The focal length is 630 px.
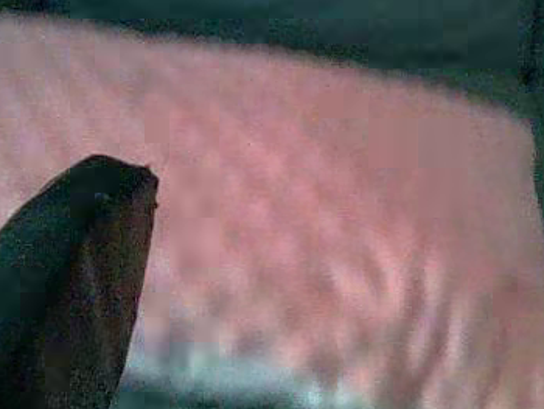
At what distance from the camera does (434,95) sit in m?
0.409

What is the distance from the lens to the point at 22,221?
0.266ft

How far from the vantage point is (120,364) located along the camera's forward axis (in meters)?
0.097

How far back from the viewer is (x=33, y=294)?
6.6cm

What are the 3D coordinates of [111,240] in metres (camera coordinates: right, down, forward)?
(-0.020, 0.004, 0.083)

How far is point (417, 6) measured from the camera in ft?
1.789

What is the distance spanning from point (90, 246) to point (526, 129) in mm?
383

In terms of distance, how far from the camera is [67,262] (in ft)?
0.231

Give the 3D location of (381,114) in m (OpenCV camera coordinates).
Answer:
(0.066, -0.054, 0.369)

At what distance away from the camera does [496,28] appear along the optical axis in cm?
55.1

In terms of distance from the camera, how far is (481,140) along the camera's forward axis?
37.1 cm

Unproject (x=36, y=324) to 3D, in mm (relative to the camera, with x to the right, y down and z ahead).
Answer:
(-23, 11, 64)

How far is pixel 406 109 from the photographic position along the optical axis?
382 mm
